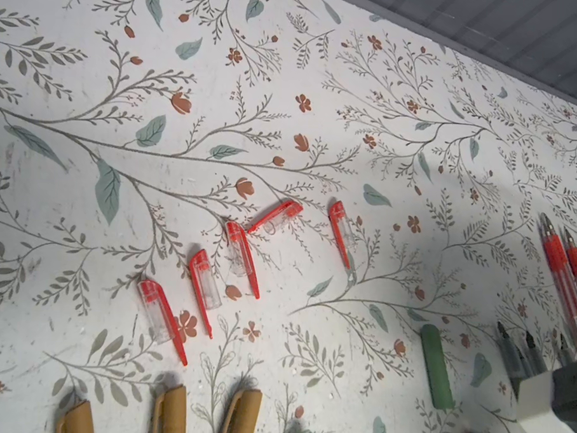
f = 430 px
nearest pick (the spot at 398,242, the spot at 15,98) - the spot at 15,98
further back: the spot at 246,400 or the spot at 380,341 - the spot at 380,341
farthest of the spot at 8,412 and the spot at 237,82 - the spot at 237,82
depth at the spot at 576,87 - 74.7 cm
Distance (the spot at 8,412, the spot at 398,242) - 30.5 cm
distance between the spot at 576,87 and the spot at 15,98 - 80.9 cm
